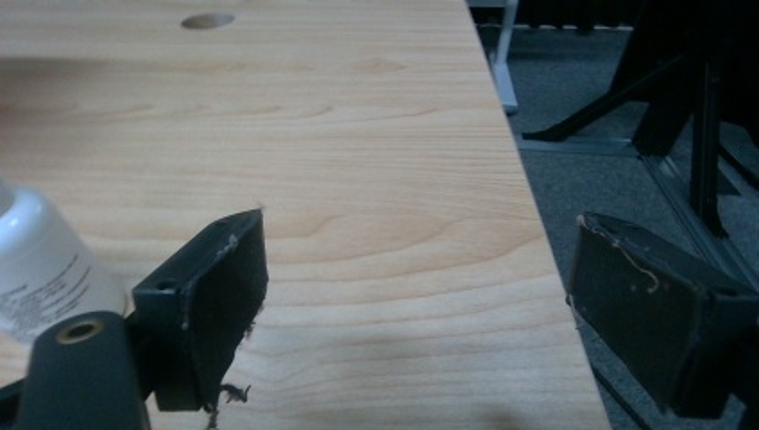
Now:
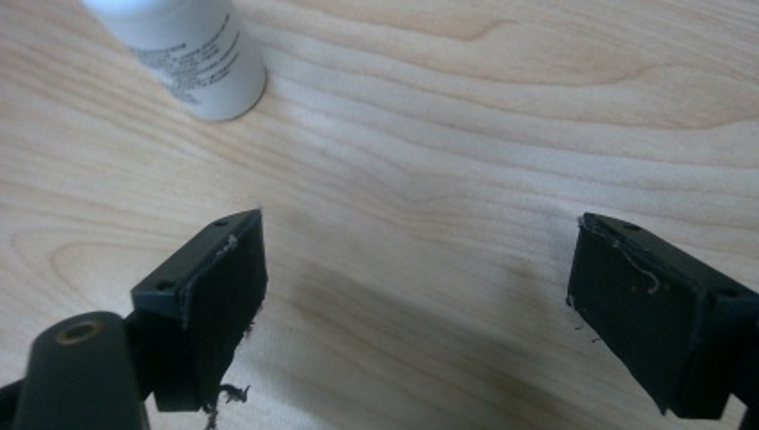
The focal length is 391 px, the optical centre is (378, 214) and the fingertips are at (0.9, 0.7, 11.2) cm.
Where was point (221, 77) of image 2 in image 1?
[69, 310]
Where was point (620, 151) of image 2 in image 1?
[445, 288]
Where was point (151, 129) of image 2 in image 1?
out of view
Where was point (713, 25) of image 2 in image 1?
[479, 190]
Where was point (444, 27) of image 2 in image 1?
[286, 231]
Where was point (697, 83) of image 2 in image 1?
[483, 227]
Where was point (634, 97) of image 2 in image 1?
[443, 247]
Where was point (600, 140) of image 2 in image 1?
[428, 284]
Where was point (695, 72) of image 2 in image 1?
[479, 221]
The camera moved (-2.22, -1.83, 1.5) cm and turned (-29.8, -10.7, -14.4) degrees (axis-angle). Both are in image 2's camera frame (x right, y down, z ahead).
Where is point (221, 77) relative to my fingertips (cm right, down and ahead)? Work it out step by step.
Same point in image 1: (69, 310)
Lens distortion: small
Corrected for the turn = (69, 310) rotated by (29.8, 10.7, 14.4) degrees = (173, 36)
Disparity in x = 173 - 221 = -48 px
Pixels from centre = 173 - 378 = -205 px
Depth = (focal length * move right - pixels from centre * move ahead) / disparity = (391 * (-2.22) - (-205) * 1.5) / (-48) = (-868.02 - (-307.5)) / (-48) = -560.52 / (-48) = 11.7 cm
Right of the camera = (x - centre x) * depth / focal length = (221 - 378) * 11.7 / 391 = -4.7 cm
Down from the camera = (y - centre y) * depth / focal length = (77 - 214) * 11.7 / 391 = -4.1 cm
Offset = (right, down, depth) - fingertips = (-4.7, -4.1, 11.7) - (0.9, 0.7, 11.2) = (-5.6, -4.8, 0.5) cm
If I closed now, would that point be between the fingertips? no
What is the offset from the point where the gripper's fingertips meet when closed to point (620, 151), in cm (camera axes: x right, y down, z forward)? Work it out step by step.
Same point in image 1: (445, 288)
Lens distortion: small
Corrected for the turn = (445, 288) rotated by (29.8, 10.7, 14.4) degrees = (532, 105)
Disparity in x = 532 - 620 = -88 px
Pixels from centre = 532 - 378 = 154 px
Depth = (focal length * move right - pixels from centre * move ahead) / disparity = (391 * (-2.22) - 154 * 1.5) / (-88) = (-868.02 - 231) / (-88) = -1099.02 / (-88) = 12.5 cm
Right of the camera = (x - centre x) * depth / focal length = (620 - 378) * 12.5 / 391 = 7.7 cm
Down from the camera = (y - centre y) * depth / focal length = (151 - 214) * 12.5 / 391 = -2.0 cm
Offset = (right, down, depth) - fingertips = (7.7, -2.0, 12.5) - (0.9, 0.7, 11.2) = (6.8, -2.7, 1.3) cm
If I closed now, would that point be between the fingertips? no
